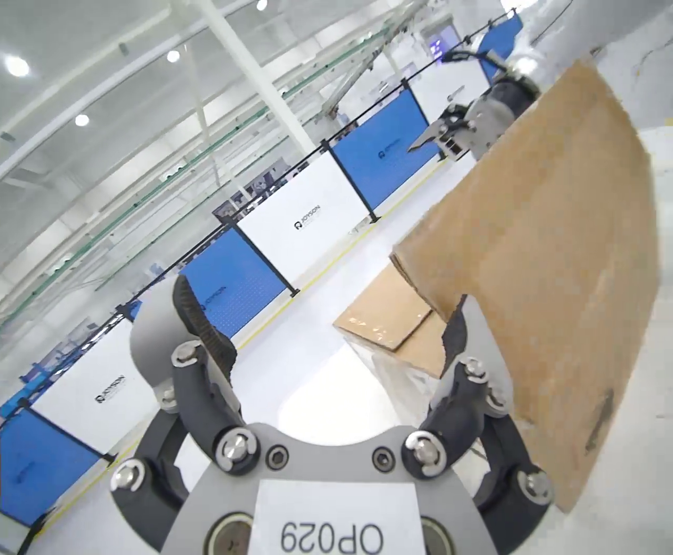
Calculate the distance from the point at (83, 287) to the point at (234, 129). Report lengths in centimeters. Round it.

Best guess: 696 centimeters.

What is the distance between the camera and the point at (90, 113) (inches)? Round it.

The depth is 174 inches.

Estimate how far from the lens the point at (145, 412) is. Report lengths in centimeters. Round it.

272 centimeters.

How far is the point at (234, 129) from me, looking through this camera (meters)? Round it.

Somewhere near 6.78 meters.

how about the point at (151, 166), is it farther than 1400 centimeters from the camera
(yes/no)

No

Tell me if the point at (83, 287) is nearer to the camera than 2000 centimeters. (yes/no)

Yes

